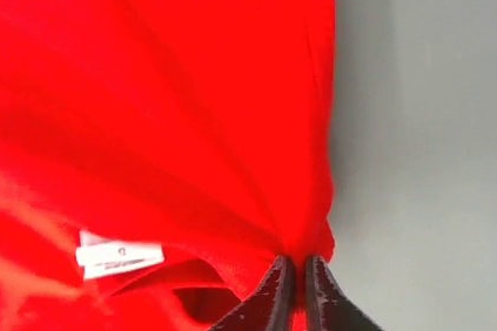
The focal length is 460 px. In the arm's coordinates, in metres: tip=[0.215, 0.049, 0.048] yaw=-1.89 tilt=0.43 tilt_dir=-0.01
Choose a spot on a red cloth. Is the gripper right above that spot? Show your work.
Red cloth: at (135, 61)
Spot straight below the gripper: (302, 250)
Error right in the image ≈ -0.055 m
Error up in the image ≈ 0.059 m
Image right, in the arm's axes = (cos(yaw), sin(yaw)) = (cos(-1.89), sin(-1.89)) = (-0.314, -0.949)
Image up, in the arm's axes = (-sin(yaw), cos(yaw)) = (0.949, -0.314)
Move = error right × image right + error up × image up = -0.055 × (-0.314, -0.949) + 0.059 × (0.949, -0.314) = (0.073, 0.034) m
Goal = tip + move = (0.215, 0.049) + (0.073, 0.034) = (0.288, 0.083) m
Length of the move = √(0.073² + 0.034²) = 0.081 m
Lined up (within 0.02 m)? 0.081 ≥ 0.02, so no
